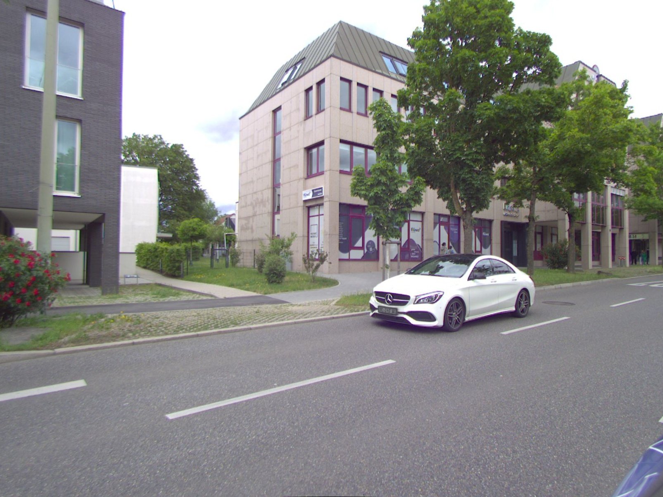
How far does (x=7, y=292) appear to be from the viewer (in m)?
6.36

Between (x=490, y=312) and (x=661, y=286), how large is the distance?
13.1 m

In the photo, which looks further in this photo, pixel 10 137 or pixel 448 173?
pixel 448 173

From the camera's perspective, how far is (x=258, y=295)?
45.2ft

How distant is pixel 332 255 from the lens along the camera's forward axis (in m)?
21.3

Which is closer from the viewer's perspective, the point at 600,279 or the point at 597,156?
the point at 600,279

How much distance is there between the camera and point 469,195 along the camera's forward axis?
1586 cm

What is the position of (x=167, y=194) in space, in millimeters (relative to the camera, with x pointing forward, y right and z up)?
(53064, -21149, 6740)

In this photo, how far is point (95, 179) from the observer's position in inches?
594

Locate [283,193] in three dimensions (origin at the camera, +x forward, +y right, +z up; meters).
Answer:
(25.37, -2.95, 3.30)

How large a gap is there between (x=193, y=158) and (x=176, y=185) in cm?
666

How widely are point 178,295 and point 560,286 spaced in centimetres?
1448

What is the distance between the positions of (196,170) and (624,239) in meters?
50.1

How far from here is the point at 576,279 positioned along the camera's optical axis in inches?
691

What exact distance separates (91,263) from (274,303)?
12146 millimetres

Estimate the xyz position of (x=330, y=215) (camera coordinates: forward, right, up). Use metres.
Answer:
(21.29, -0.04, 1.67)

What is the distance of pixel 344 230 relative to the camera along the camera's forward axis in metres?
22.3

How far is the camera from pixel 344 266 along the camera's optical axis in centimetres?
2228

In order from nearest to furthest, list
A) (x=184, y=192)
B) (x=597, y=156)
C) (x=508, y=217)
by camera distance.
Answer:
(x=597, y=156)
(x=508, y=217)
(x=184, y=192)

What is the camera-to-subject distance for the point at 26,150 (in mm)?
13947

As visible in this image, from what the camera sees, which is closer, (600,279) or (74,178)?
(74,178)

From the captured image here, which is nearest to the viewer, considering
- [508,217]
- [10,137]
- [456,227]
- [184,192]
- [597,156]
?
[10,137]

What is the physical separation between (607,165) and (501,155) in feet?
26.0
